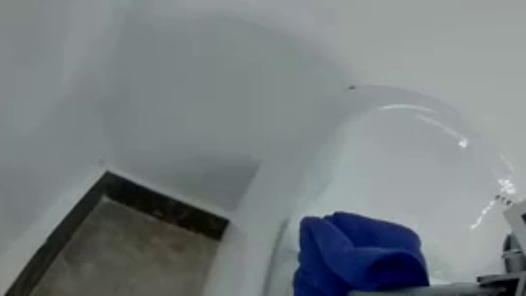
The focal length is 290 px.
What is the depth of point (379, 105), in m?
0.29
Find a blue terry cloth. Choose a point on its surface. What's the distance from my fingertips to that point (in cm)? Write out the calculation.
Where the fingertips would meet: at (304, 295), depth ≈ 11.0 cm
Blue terry cloth: at (349, 254), depth ≈ 18.4 cm
Forward = object depth − fingertip depth = 18.4 − 11.0 = 7.4 cm
Right of the fingertips ≈ 3.5 cm
Down from the fingertips ≈ 0.8 cm
Straight-line distance = √(forward² + right² + down²) = √(7.4² + 3.5² + 0.8²) = 8.2 cm
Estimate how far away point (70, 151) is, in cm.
55.6
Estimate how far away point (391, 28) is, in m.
0.53
